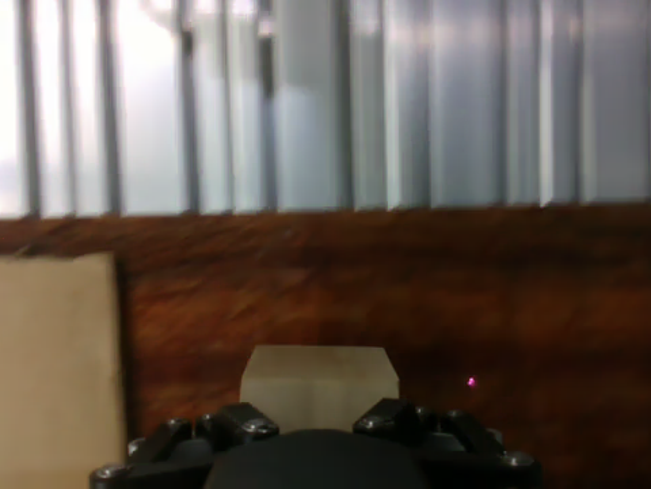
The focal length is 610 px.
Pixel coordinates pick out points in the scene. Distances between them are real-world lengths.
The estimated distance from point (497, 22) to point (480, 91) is 4 cm.
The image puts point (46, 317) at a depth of 31 cm.
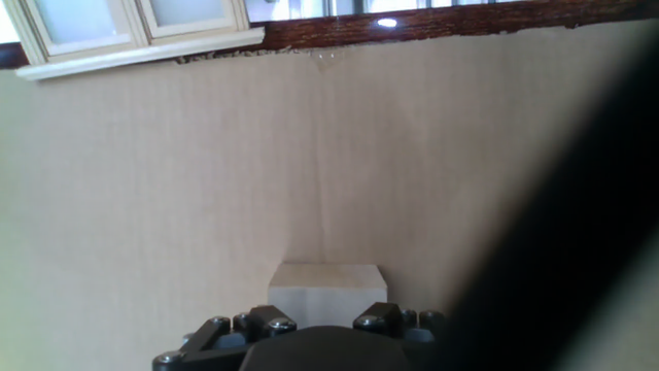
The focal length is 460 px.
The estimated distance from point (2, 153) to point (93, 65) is 8 cm.
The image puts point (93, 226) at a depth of 29 cm.
